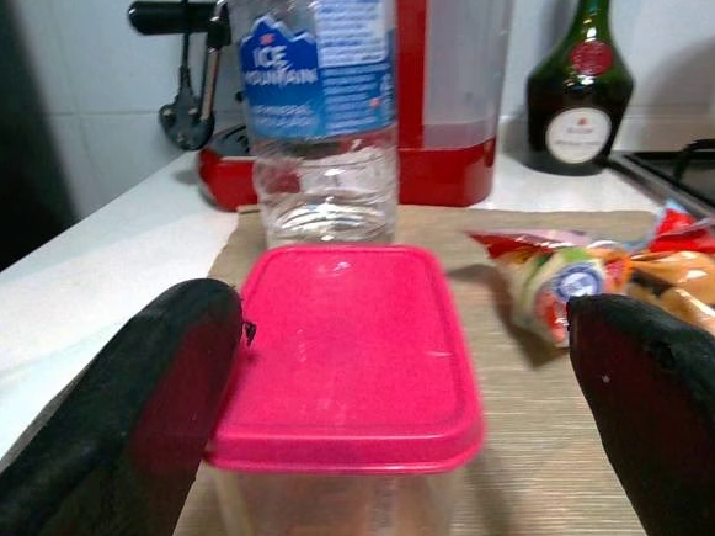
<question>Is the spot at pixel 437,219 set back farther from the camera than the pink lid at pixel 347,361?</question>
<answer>yes</answer>
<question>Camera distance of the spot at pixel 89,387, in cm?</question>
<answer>~6.2 cm</answer>
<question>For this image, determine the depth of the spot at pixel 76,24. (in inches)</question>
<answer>~21.8 in</answer>
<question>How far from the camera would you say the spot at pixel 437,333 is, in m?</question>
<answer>~0.128 m</answer>
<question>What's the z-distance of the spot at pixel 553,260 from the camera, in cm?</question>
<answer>~22.0 cm</answer>
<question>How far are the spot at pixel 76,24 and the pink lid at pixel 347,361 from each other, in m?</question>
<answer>~0.609 m</answer>
